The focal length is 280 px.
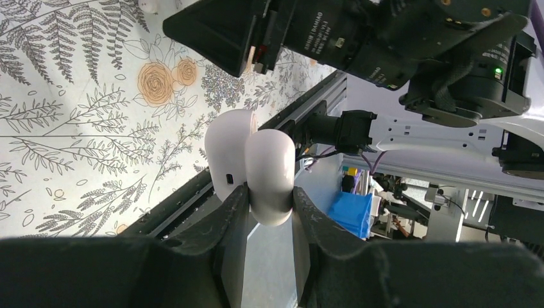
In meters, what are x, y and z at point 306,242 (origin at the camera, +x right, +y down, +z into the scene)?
(0.009, 0.024, 0.077)

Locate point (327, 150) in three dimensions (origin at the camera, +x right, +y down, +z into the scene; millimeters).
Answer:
(144, -17, 735)

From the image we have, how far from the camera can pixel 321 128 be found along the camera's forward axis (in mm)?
584

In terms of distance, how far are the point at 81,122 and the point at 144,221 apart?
0.113 metres

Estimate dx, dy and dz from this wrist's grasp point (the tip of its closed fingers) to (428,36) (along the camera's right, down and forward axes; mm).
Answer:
(93, -89, 11)

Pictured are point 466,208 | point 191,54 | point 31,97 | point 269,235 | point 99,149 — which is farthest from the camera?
point 466,208

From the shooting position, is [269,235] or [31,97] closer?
[31,97]

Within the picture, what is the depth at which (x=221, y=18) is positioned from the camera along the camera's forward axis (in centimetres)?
21.2

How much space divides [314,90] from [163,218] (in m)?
0.449

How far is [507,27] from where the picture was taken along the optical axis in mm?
151

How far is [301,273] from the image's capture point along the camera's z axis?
9.0 cm

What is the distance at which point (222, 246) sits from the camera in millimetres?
71

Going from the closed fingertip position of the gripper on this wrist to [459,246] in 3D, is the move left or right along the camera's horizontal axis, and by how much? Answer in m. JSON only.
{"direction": "right", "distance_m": 0.025}

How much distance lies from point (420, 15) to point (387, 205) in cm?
153.7

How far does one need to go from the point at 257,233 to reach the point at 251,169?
1.257ft

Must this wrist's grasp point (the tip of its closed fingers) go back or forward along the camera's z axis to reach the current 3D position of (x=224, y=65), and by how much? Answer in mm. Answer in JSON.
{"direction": "forward", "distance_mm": 75}

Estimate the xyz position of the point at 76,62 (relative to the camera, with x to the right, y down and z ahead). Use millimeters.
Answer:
(-142, -68, 196)

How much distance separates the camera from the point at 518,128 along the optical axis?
10.74 inches

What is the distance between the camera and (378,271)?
34 millimetres

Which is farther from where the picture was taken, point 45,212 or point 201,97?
point 201,97

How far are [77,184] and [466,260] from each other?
0.249m

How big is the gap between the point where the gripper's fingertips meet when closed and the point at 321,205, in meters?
0.708

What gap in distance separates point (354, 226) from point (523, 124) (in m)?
0.643

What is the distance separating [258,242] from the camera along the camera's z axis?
497 mm

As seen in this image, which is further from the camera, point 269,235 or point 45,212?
point 269,235

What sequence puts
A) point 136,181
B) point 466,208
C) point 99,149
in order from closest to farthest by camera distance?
point 99,149, point 136,181, point 466,208

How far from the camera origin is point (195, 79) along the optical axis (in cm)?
30.0
